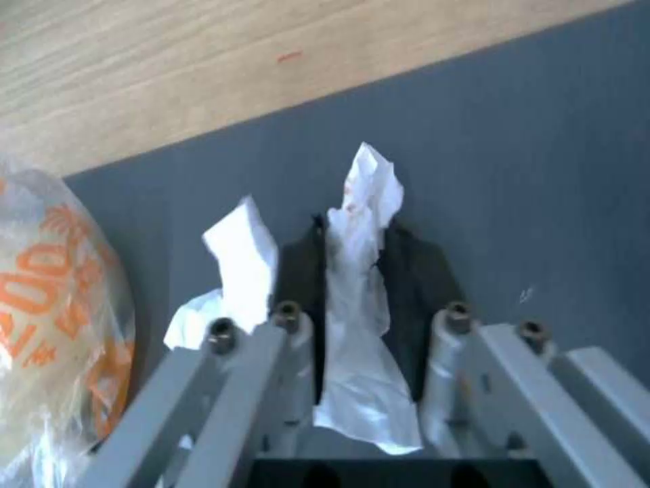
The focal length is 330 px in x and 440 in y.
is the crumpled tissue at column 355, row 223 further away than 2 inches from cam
yes
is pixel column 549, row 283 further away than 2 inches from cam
yes
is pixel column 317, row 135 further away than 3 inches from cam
yes
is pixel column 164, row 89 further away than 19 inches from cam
no
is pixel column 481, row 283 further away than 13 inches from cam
no
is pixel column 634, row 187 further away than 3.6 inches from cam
yes
